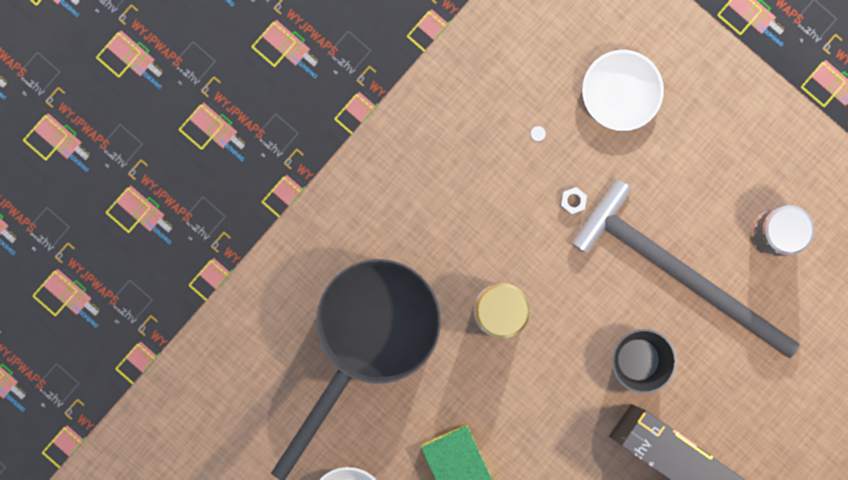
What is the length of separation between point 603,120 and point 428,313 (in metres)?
0.366

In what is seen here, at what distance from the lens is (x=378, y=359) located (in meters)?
2.594

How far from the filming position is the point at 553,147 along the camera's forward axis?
102.75 inches

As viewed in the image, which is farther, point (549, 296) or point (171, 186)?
point (171, 186)

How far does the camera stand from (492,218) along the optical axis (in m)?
2.606

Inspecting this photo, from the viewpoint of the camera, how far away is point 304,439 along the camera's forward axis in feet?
8.139

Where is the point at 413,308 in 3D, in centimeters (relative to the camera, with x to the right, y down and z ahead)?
(-1.5, 9.7, 259.7)

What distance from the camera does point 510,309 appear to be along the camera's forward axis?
8.173 feet

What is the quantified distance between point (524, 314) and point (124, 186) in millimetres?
1073

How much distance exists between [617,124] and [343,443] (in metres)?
0.592

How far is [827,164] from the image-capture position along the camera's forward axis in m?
2.609

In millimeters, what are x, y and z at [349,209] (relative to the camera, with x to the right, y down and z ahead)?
(-105, -43, 2607)

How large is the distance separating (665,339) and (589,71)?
39.0cm

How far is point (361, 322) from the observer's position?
8.519 feet

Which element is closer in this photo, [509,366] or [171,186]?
[509,366]

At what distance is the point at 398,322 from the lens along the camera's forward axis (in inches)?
102.22
